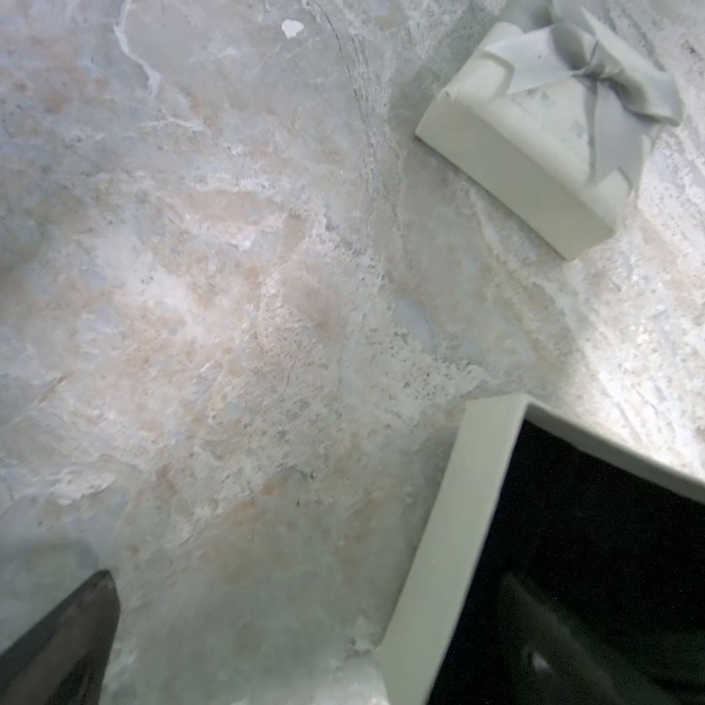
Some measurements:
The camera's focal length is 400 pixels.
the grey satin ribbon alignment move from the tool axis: Right 9 cm, up 12 cm
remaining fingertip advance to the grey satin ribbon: 10 cm
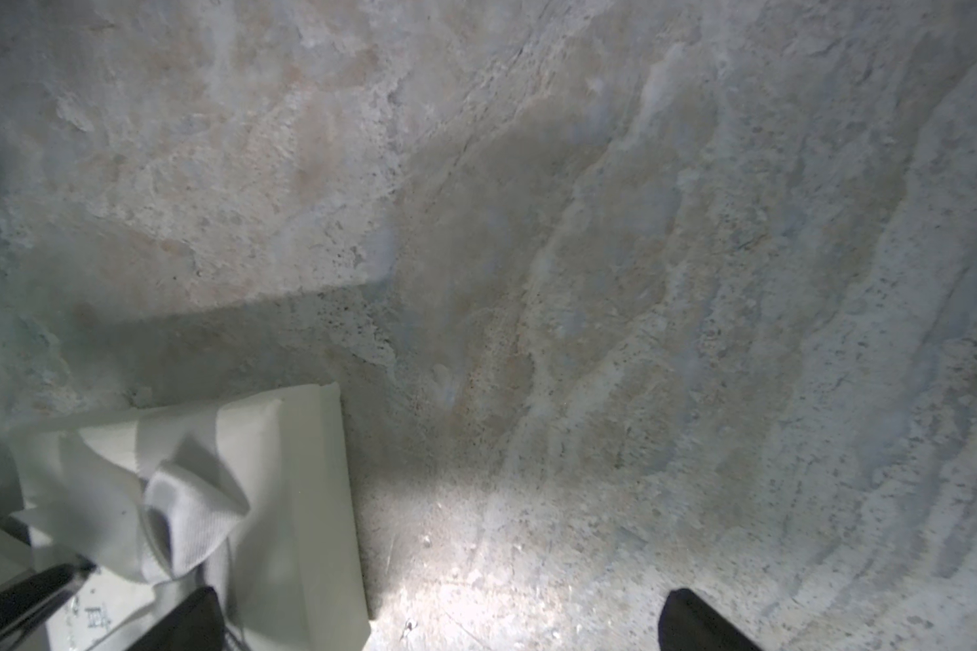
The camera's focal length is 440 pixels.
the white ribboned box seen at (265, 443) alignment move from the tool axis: Left 4 cm, up 3 cm
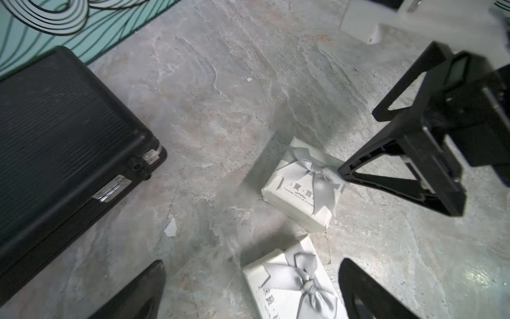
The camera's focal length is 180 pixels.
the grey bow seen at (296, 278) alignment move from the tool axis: Right 4 cm, down 8 cm
